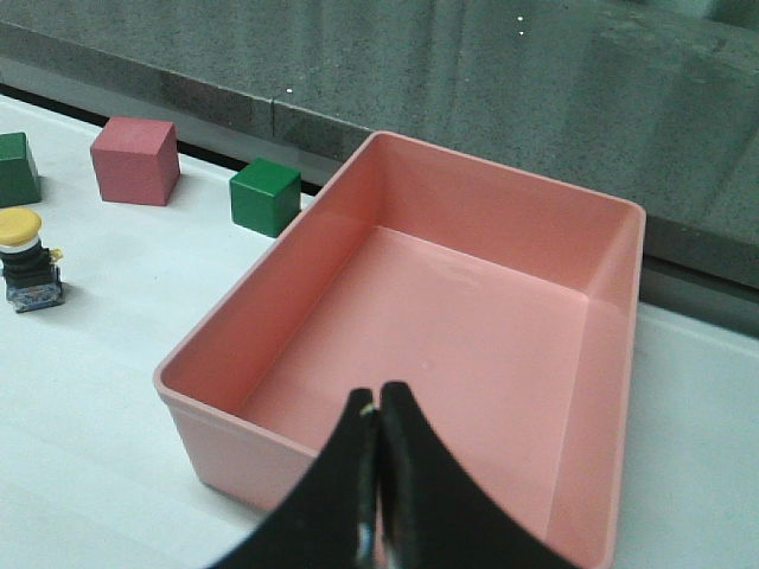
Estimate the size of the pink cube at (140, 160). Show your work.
Real span ≈ 7.9 cm
Endpoints: (92, 156), (178, 164)
Span in pixels = sqrt((178 - 92)^2 + (164 - 156)^2) = 86 px
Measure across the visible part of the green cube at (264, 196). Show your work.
Real span ≈ 6.5 cm
Endpoints: (253, 229), (275, 164)
Span in pixels = sqrt((275 - 253)^2 + (229 - 164)^2) = 69 px
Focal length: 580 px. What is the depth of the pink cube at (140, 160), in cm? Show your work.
Distance = focal length * real span / span in pixels = 580 * 7.9 / 86 = 53.3 cm
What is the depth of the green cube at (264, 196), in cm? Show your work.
Distance = focal length * real span / span in pixels = 580 * 6.5 / 69 = 54.6 cm
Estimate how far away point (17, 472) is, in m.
0.360
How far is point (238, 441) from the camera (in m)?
0.302
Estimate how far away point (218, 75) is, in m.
0.582
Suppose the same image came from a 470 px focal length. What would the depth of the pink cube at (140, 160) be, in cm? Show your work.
Distance = focal length * real span / span in pixels = 470 * 7.9 / 86 = 43.2 cm
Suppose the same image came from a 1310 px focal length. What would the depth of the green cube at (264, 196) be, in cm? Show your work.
Distance = focal length * real span / span in pixels = 1310 * 6.5 / 69 = 123.4 cm
